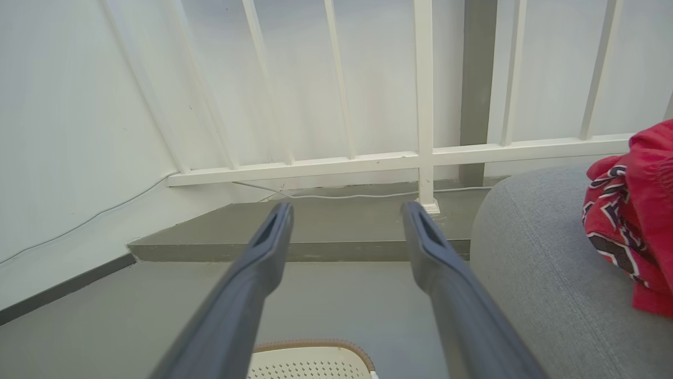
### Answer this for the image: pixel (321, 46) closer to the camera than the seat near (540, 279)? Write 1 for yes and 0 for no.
0

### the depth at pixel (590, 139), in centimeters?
Somewhere near 66.5 centimeters.

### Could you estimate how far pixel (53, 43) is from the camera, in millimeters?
678 millimeters, roughly.

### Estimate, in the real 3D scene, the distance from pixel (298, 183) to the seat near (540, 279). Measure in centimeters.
It comes to 94.1 centimeters.

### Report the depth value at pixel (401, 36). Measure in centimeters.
Approximately 84.4 centimeters.

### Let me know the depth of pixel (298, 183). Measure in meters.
The depth is 1.148 meters.

